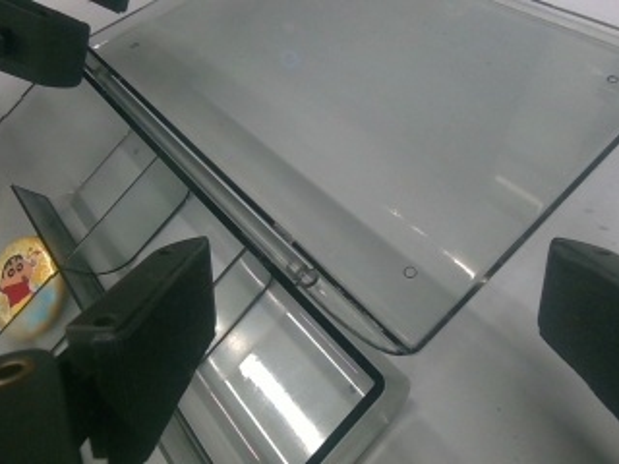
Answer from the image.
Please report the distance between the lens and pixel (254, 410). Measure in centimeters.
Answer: 13.8 centimeters
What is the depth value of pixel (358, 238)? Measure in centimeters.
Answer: 14.6 centimeters
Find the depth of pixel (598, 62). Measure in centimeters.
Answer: 13.3 centimeters
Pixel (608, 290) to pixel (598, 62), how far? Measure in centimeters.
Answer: 10.3 centimeters
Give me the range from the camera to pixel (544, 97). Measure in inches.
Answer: 5.4 inches
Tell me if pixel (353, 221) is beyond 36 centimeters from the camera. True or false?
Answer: False
